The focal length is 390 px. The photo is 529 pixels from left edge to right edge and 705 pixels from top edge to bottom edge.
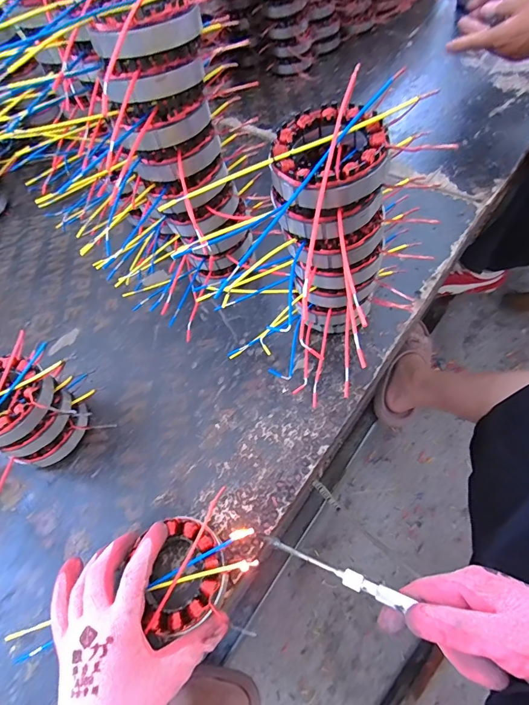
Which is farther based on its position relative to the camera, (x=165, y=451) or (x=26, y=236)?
(x=26, y=236)

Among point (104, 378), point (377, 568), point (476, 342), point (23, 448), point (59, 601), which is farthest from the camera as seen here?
point (476, 342)

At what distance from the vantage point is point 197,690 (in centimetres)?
56.5

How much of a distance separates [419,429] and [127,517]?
0.742m

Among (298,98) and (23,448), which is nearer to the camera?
(23,448)

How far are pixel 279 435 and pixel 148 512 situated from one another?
15.0cm

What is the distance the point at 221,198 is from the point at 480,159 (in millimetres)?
412

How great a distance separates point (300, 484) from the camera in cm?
38.1

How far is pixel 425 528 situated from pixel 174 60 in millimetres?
893

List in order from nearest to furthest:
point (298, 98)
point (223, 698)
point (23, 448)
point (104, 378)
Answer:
point (23, 448) < point (104, 378) < point (223, 698) < point (298, 98)

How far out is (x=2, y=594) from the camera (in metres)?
0.366

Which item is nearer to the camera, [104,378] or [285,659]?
[104,378]

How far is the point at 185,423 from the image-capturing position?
431 millimetres

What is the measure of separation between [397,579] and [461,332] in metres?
0.618

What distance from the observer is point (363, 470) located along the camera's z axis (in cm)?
90.9

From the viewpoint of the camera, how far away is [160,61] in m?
0.306

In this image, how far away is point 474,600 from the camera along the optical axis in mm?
264

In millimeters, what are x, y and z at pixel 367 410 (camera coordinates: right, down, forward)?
(221, 124, 843)

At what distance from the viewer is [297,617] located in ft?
2.552

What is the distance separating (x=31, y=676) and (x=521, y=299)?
112.7 centimetres

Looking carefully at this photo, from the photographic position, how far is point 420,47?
2.573 ft

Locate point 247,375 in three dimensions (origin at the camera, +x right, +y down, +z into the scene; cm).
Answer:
(-1.9, 2.6, 45.3)

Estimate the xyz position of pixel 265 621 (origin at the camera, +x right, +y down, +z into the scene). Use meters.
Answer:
(0.002, 0.536, 0.781)
